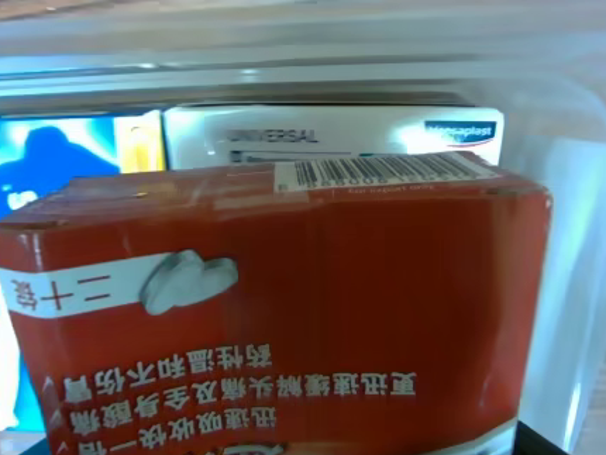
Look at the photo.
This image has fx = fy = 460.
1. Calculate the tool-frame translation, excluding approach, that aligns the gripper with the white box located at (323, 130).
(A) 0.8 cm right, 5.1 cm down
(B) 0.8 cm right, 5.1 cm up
(B) 0.8 cm right, 5.1 cm up
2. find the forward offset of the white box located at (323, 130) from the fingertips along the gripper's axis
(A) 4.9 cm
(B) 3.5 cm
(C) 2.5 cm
(A) 4.9 cm
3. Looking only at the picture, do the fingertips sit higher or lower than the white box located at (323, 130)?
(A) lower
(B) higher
(A) lower
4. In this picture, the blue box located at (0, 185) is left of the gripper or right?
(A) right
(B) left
(B) left
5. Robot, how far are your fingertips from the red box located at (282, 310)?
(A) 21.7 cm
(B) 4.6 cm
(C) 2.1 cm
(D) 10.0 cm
(B) 4.6 cm
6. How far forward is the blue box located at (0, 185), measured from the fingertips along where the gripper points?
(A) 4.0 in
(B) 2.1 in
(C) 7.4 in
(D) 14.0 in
(B) 2.1 in
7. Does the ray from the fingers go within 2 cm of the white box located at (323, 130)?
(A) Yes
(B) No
(B) No
